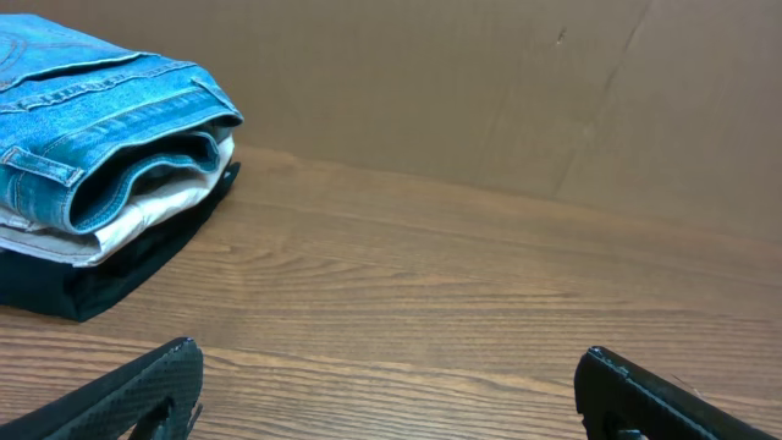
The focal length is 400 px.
What distance lies between the black garment at <47, 287> and the tips of the gripper? Answer in a sentence.
Answer: The gap from the gripper tips to the black garment at <47, 287> is around 285 mm.
